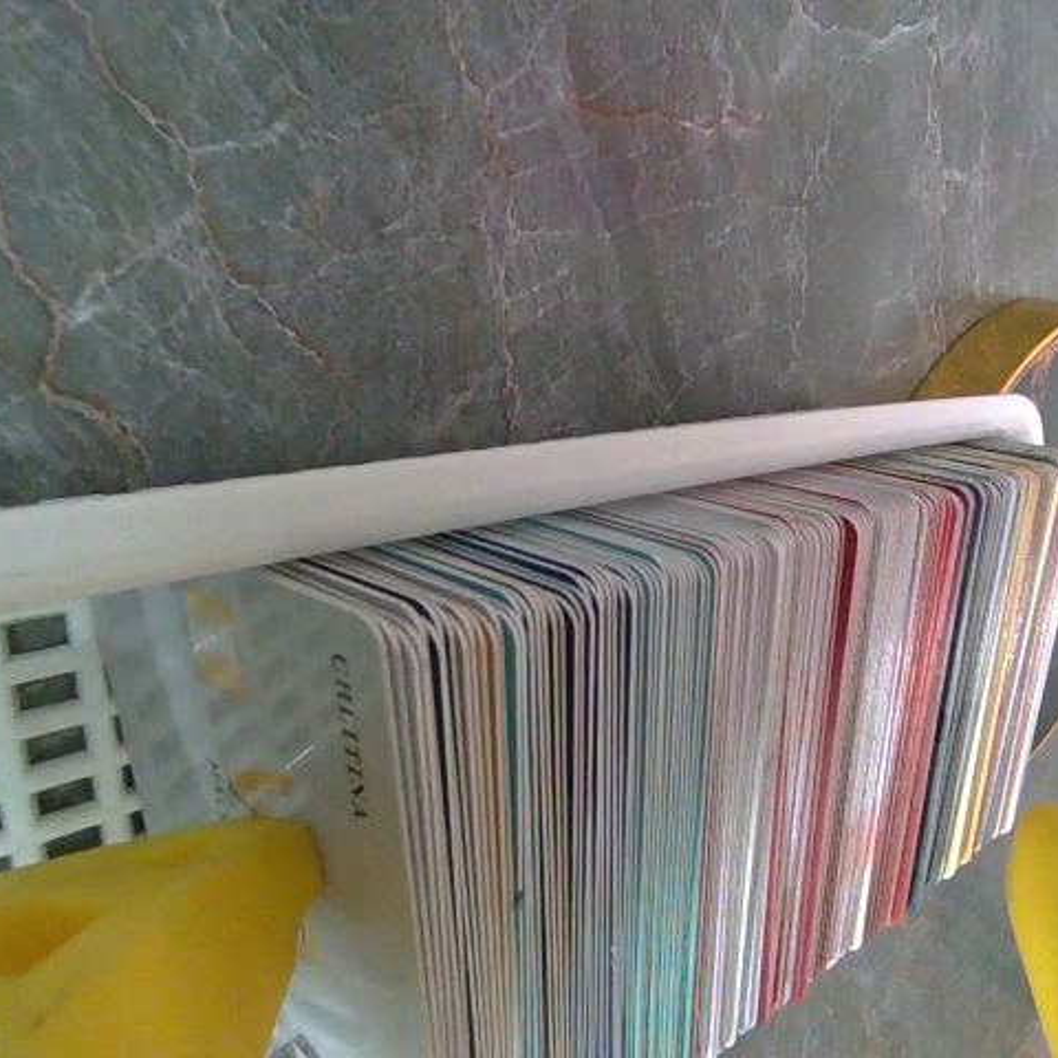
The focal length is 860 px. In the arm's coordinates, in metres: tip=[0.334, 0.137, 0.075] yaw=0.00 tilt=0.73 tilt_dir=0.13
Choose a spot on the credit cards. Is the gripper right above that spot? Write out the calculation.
Credit cards: at (713, 728)
Spot straight below the gripper: (626, 820)
Offset right in the image ≈ 0.014 m
Offset up in the image ≈ 0.006 m
Image right, in the arm's axes = (cos(yaw), sin(yaw)) = (cos(0.00), sin(0.00)) = (1.000, 0.000)
Image up, in the arm's axes = (-sin(yaw), cos(yaw)) = (0.000, 1.000)
Move = offset right × image right + offset up × image up = 0.014 × (1.000, 0.000) + 0.006 × (0.000, 1.000) = (0.014, 0.006) m
Goal = tip + move = (0.334, 0.137) + (0.014, 0.006) = (0.348, 0.143) m
Distance to move = √(0.014² + 0.006²) = 0.015 m
Lined up (within 0.02 m)? 0.015 < 0.02, so yes
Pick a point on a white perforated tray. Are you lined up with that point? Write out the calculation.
White perforated tray: at (382, 503)
Spot straight below the gripper: (626, 820)
Offset right in the image ≈ -0.018 m
Offset up in the image ≈ 0.038 m
Image right, in the arm's axes = (cos(yaw), sin(yaw)) = (cos(0.00), sin(0.00)) = (1.000, 0.000)
Image up, in the arm's axes = (-sin(yaw), cos(yaw)) = (0.000, 1.000)
Move = offset right × image right + offset up × image up = -0.018 × (1.000, 0.000) + 0.038 × (0.000, 1.000) = (-0.018, 0.038) m
Goal = tip + move = (0.334, 0.137) + (-0.018, 0.038) = (0.316, 0.175) m
Distance to move = √((-0.018)² + 0.038²) = 0.042 m
Lined up (within 0.02 m)? 0.042 ≥ 0.02, so no
